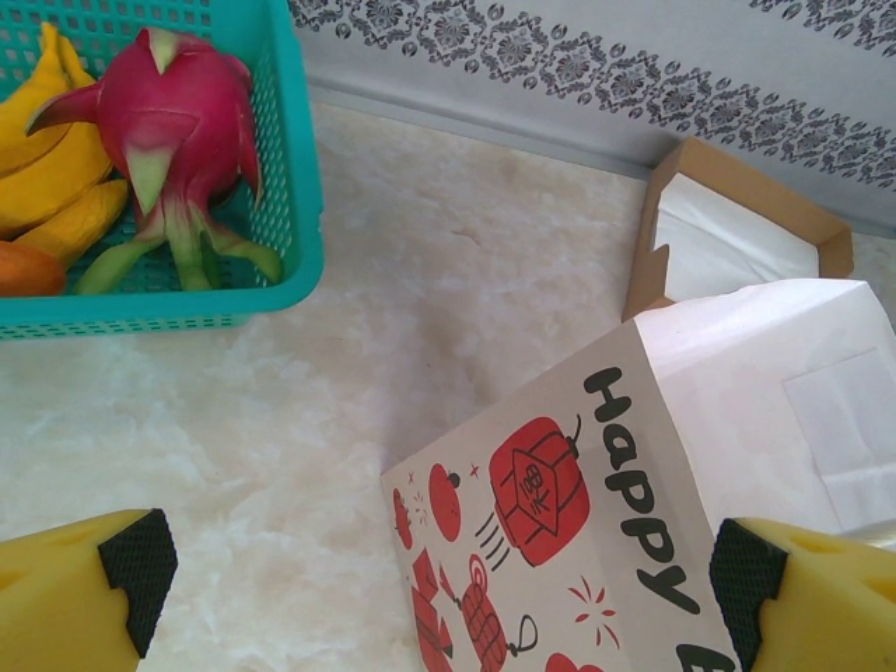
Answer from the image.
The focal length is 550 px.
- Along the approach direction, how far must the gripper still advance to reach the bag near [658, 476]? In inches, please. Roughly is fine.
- 2 in
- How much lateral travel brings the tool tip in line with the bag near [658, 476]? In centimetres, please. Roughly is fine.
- right by 6 cm
